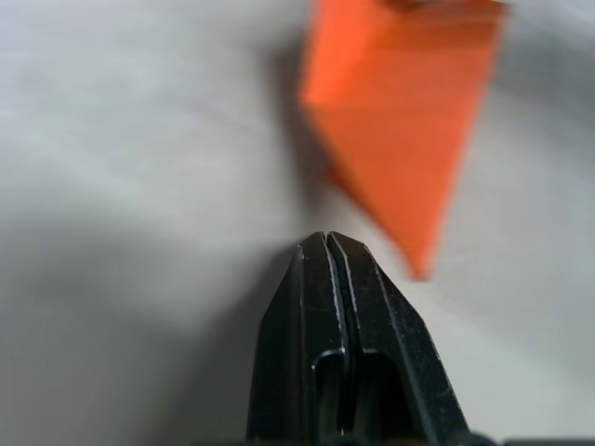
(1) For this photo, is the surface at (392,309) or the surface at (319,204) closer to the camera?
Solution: the surface at (392,309)
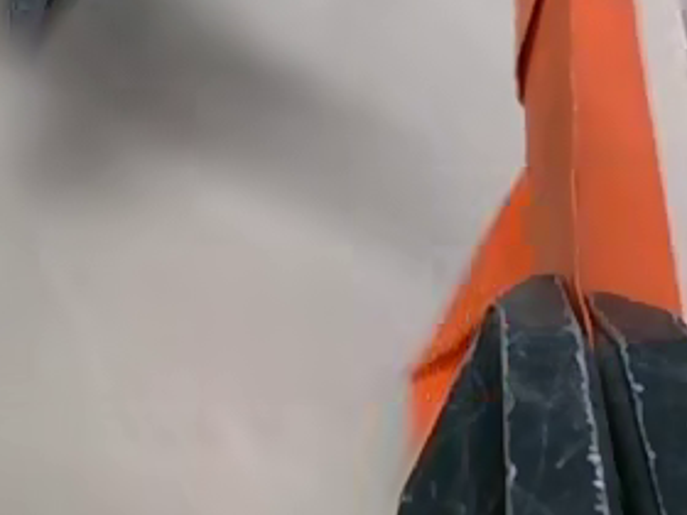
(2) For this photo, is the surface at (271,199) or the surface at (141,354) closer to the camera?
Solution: the surface at (141,354)
